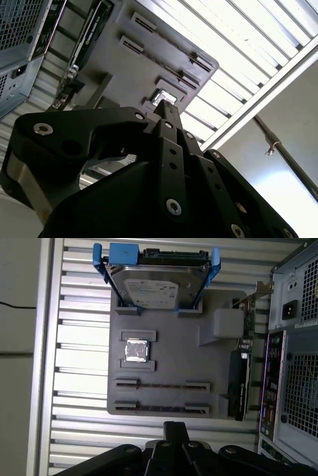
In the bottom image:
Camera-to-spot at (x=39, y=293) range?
358 mm
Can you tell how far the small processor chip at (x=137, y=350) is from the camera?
339 mm
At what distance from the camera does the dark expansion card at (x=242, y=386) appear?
279 mm
